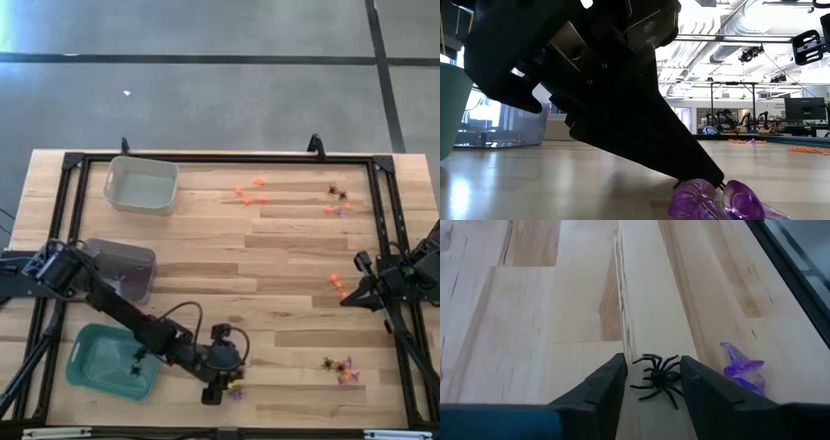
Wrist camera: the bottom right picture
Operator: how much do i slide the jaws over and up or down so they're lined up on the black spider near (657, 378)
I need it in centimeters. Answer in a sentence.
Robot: Aiming the tool tip at the black spider near (657, 378) without moving forward requires 0.2 cm right and 0.8 cm down.
